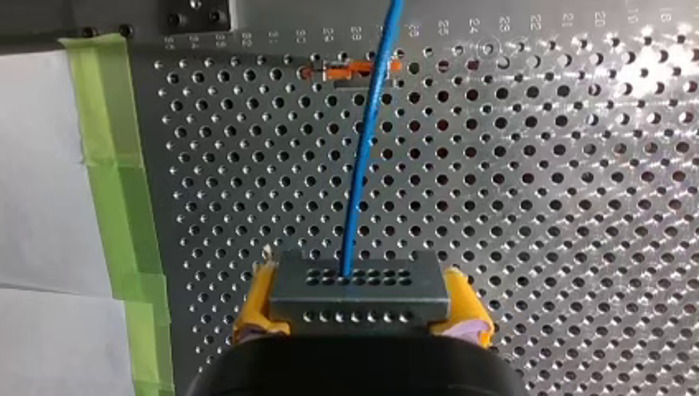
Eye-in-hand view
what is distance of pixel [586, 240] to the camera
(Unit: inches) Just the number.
14.4
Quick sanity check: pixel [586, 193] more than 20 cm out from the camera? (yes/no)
yes
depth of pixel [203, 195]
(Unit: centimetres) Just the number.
40.1
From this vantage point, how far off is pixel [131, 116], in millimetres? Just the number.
388
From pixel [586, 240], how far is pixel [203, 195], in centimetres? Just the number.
29.5
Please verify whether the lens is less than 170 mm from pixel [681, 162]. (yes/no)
no
